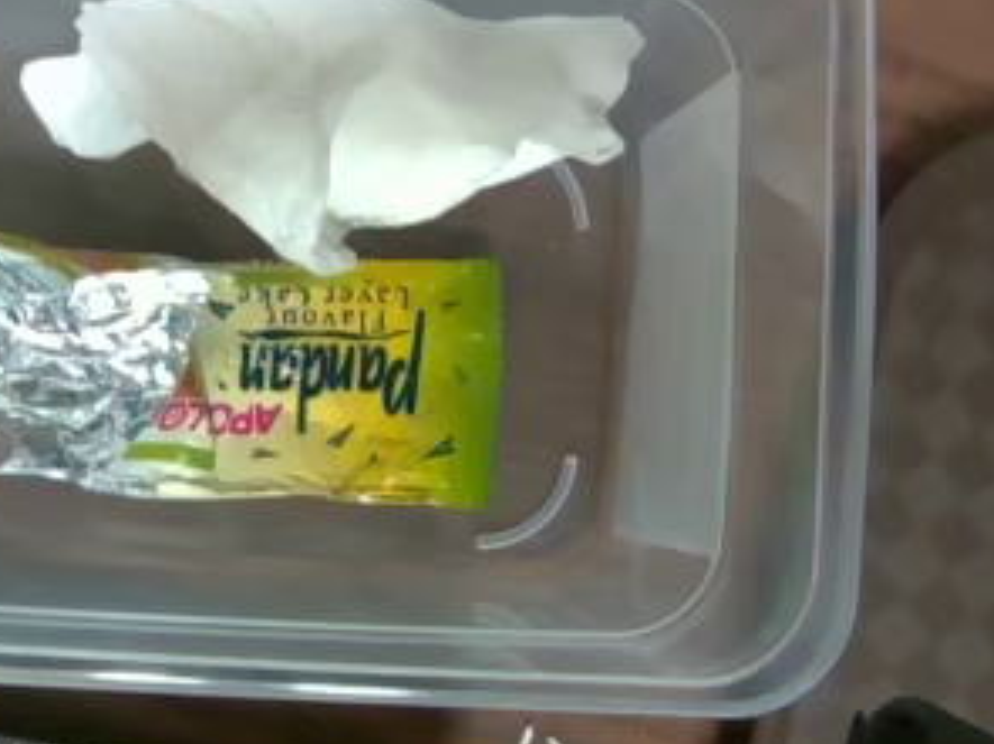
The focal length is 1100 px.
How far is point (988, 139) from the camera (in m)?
0.270
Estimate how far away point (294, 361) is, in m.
0.240
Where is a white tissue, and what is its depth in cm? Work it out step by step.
Position in the image: (345, 106)
Endpoints: (30, 67), (554, 160)
Apparent size = sqrt((554 - 30)^2 + (160 - 67)^2) = 532 px
True size ≈ 10.6 cm
Depth = focal length * true size / apparent size = 1100 * 10.6 / 532 = 21.9 cm
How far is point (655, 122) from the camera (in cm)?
23.4
